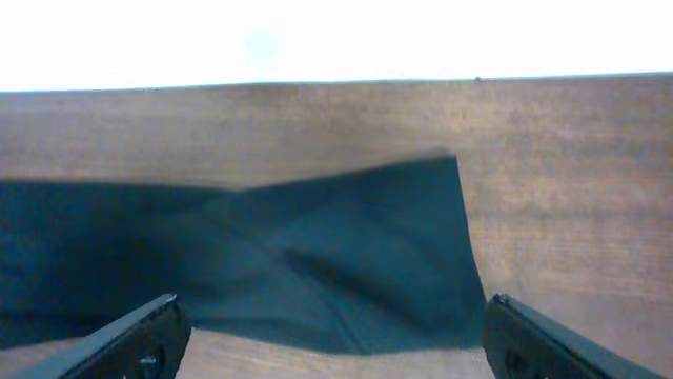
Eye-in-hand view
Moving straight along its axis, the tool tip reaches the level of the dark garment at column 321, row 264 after 123mm.
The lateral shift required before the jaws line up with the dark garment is 9mm left.
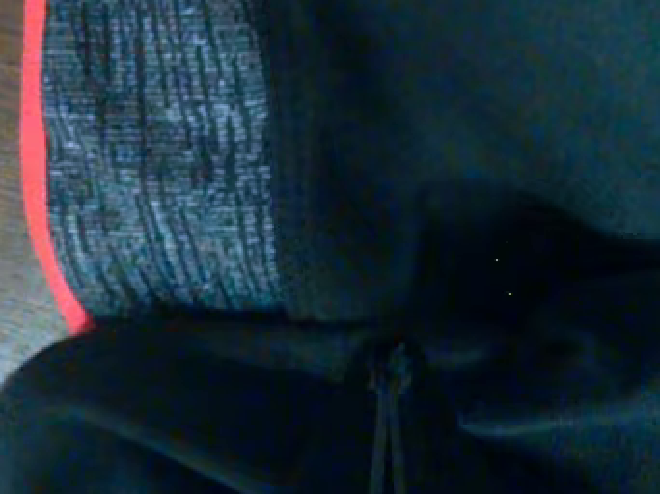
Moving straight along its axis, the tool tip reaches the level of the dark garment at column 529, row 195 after 25mm.
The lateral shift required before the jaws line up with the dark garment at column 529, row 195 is 24mm right.
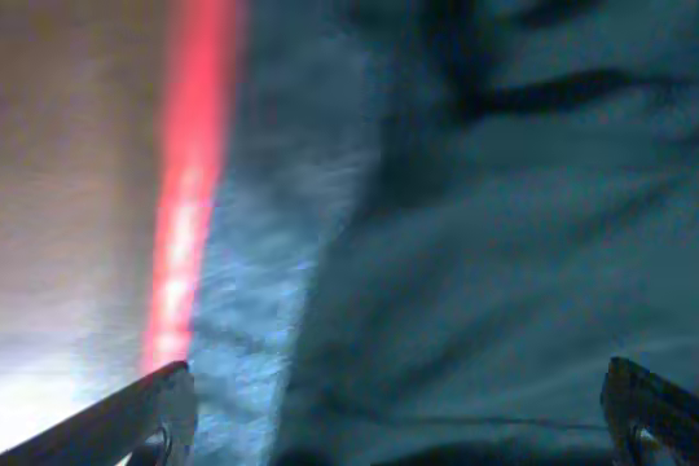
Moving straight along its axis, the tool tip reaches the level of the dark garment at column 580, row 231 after 86mm.
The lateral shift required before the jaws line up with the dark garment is 74mm right.
